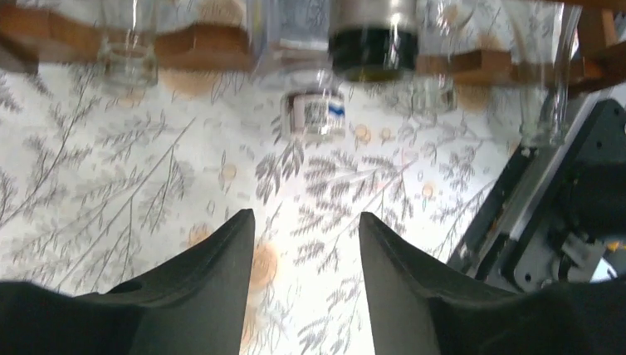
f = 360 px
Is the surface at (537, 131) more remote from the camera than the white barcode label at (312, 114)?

Yes

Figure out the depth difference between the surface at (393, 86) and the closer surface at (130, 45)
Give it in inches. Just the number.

3.2

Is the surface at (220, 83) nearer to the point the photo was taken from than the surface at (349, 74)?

No

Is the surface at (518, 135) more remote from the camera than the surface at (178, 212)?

Yes

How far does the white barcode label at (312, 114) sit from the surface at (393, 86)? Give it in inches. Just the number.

4.9

